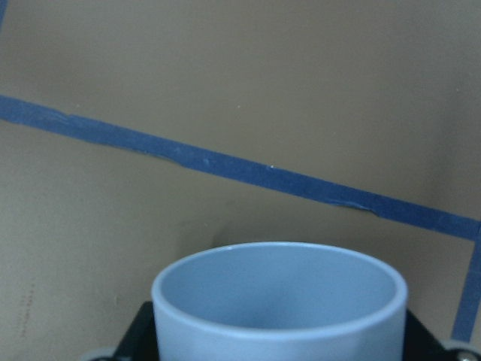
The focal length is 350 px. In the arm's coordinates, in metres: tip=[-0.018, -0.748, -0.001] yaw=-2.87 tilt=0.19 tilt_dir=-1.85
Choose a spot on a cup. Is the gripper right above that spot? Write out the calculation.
Cup: pixel (263, 301)
Going straight down, the gripper lands at: (268, 307)
Gap right in the picture ≈ -0.003 m
Gap up in the picture ≈ 0.006 m
Picture right, in the arm's axes = (cos(yaw), sin(yaw)) = (cos(-2.87), sin(-2.87)) = (-0.963, -0.268)
Picture up, in the arm's axes = (-sin(yaw), cos(yaw)) = (0.268, -0.963)
Move = gap right × picture right + gap up × picture up = -0.003 × (-0.963, -0.268) + 0.006 × (0.268, -0.963) = (0.004, -0.005) m
Goal = tip + move = (-0.018, -0.748) + (0.004, -0.005) = (-0.014, -0.753) m
Length of the move = √(0.004² + (-0.005)²) = 0.006 m
Lined up (within 0.02 m)? 0.006 < 0.02, so yes
